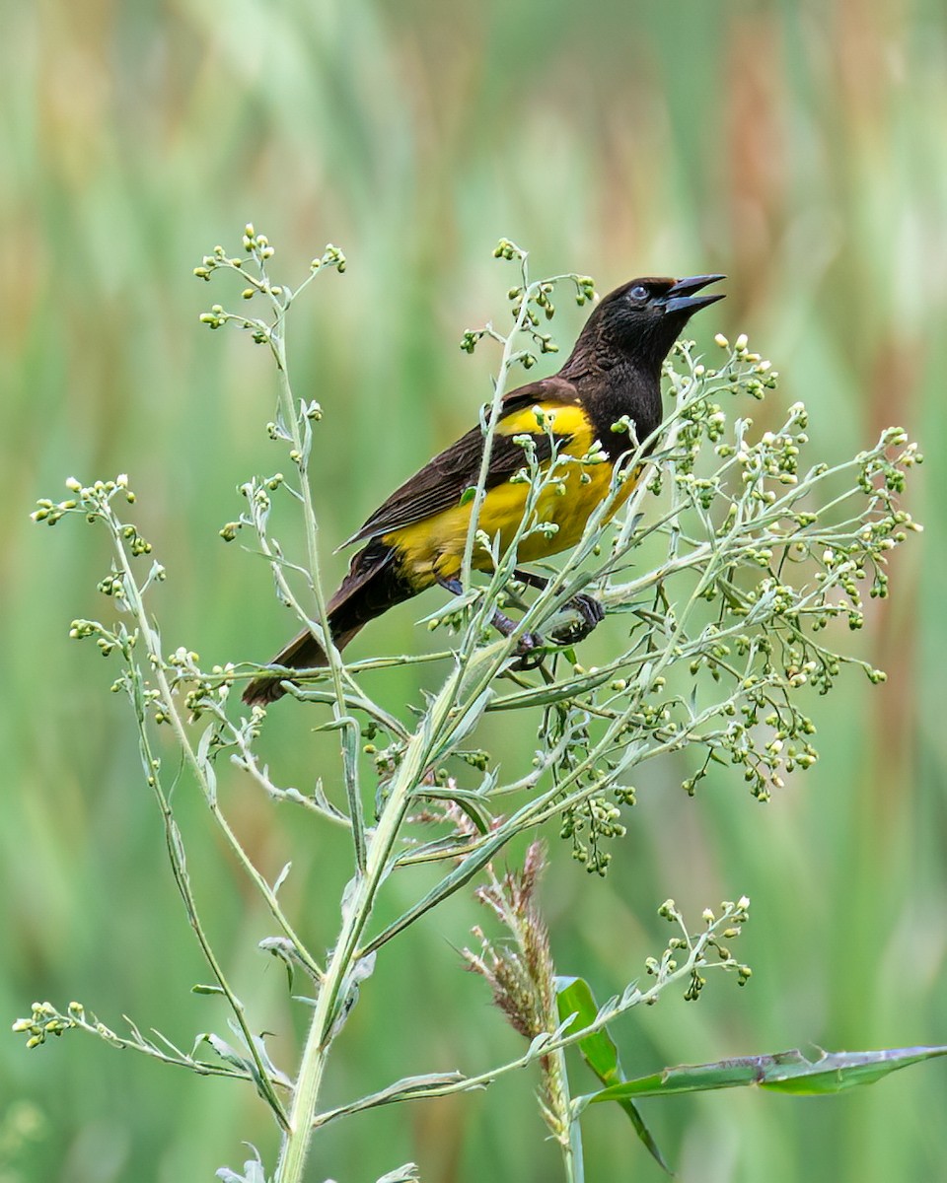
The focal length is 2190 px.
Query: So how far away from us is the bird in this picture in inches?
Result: The range from the camera to the bird is 32.4 in.
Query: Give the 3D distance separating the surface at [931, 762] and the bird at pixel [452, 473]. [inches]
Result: The Euclidean distance from the surface at [931, 762] to the bird at pixel [452, 473] measures 16.9 in.
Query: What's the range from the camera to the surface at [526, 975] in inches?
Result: The surface at [526, 975] appears at a camera distance of 22.6 in.
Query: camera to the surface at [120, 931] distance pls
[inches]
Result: The distance between the lens and the surface at [120, 931] is 44.6 in.
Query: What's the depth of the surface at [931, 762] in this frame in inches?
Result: The camera depth at the surface at [931, 762] is 45.2 in.
